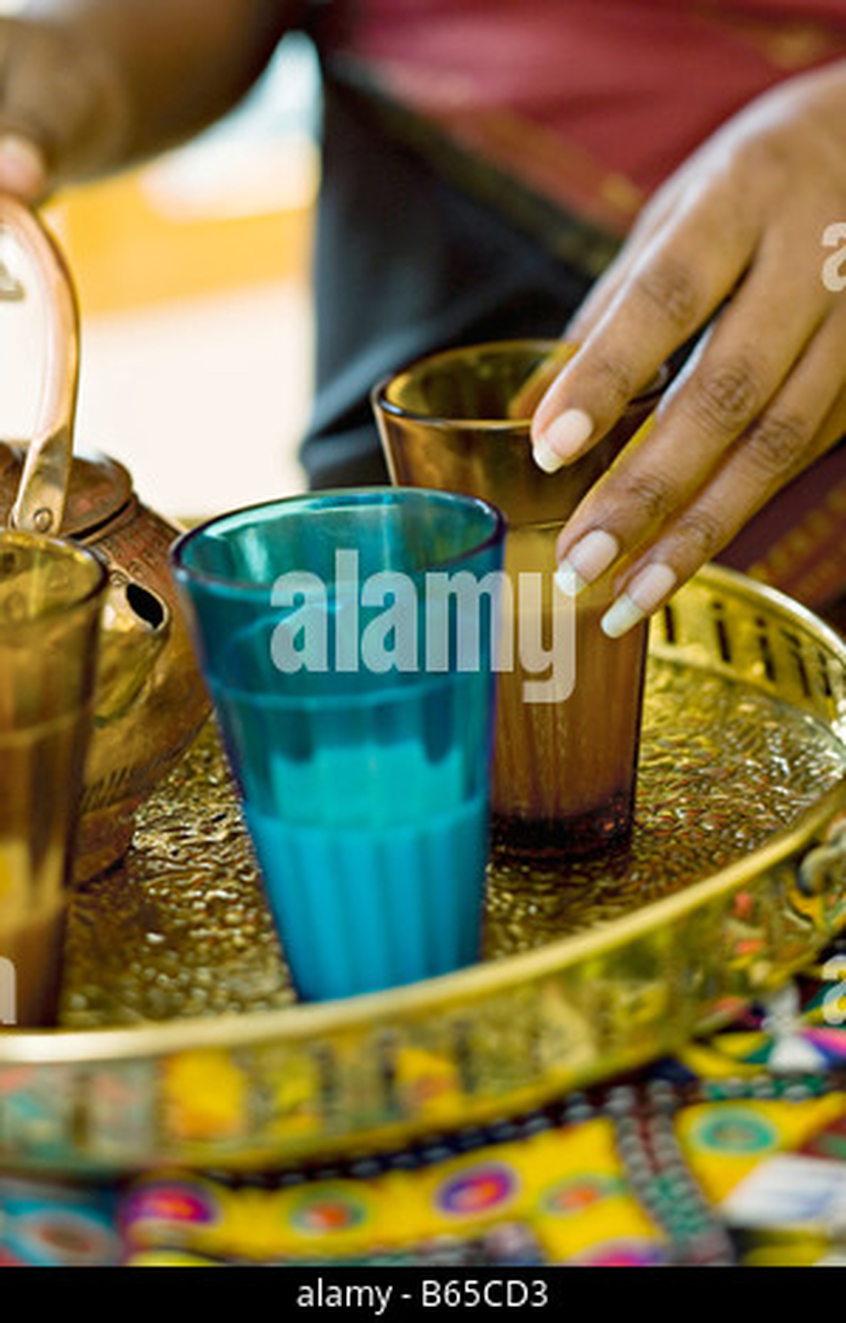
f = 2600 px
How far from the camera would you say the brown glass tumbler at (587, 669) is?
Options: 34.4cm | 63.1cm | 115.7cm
63.1cm
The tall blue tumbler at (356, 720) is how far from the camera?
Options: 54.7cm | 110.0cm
54.7cm
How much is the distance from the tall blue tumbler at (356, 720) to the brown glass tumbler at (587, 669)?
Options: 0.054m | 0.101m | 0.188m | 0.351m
0.101m
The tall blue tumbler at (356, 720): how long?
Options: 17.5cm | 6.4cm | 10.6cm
10.6cm
